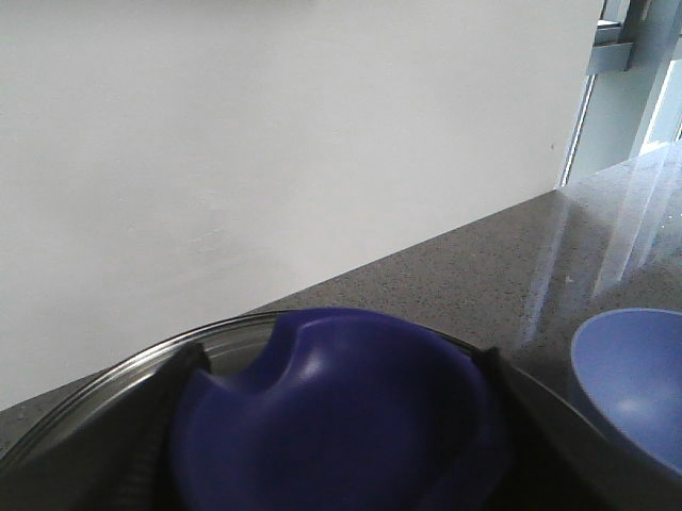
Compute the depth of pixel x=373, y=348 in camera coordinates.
around 114 millimetres
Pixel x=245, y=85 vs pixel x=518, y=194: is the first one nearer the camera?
yes
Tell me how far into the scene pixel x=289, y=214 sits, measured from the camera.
around 422 millimetres
